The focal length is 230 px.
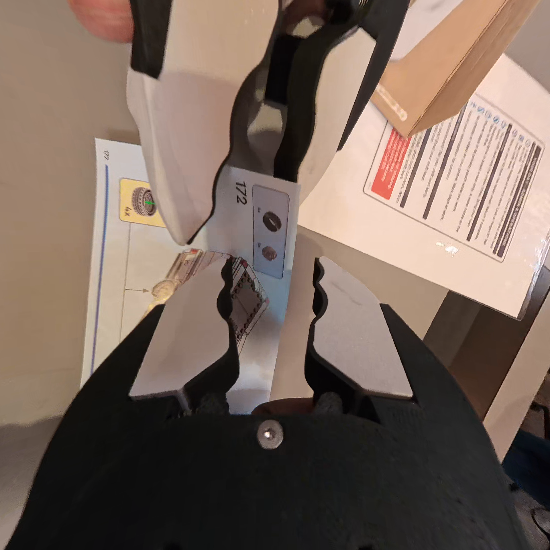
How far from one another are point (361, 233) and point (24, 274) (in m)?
0.233

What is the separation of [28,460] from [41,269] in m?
0.124

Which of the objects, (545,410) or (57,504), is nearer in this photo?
(57,504)

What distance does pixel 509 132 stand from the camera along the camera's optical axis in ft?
0.734

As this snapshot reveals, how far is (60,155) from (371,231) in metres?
0.221

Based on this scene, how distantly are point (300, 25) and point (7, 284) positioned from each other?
209 mm

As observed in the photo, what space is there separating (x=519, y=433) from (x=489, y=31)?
197.1 centimetres

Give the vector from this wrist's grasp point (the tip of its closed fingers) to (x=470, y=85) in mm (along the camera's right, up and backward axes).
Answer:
(156, 142, -39)

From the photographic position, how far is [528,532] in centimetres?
168.9

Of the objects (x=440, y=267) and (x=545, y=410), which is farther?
(x=545, y=410)

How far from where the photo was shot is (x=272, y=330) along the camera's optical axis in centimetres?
18.0

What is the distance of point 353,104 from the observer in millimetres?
102

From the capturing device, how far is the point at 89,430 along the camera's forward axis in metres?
0.054

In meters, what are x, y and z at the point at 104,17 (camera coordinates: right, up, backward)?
(-0.042, 0.064, -0.057)

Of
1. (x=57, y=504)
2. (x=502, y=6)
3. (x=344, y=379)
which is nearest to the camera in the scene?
(x=57, y=504)

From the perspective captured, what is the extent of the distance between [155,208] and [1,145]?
85mm

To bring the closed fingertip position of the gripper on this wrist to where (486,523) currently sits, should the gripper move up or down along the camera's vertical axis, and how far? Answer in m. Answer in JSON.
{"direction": "down", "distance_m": 0.053}

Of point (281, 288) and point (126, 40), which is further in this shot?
point (281, 288)

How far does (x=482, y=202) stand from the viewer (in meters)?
0.224

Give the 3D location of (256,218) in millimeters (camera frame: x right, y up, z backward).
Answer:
(-11, 32, -132)

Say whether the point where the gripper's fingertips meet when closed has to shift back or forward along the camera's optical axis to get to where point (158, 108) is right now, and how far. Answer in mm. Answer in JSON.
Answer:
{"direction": "back", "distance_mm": 84}

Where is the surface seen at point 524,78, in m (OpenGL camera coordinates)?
(0.239, 0.189, -0.221)

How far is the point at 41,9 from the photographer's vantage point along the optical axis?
129 mm

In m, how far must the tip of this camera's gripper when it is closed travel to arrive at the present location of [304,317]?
0.067

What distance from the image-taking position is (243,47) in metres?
0.063

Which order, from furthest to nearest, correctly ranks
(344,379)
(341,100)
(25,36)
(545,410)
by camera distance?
1. (545,410)
2. (25,36)
3. (341,100)
4. (344,379)

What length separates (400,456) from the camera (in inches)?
1.83
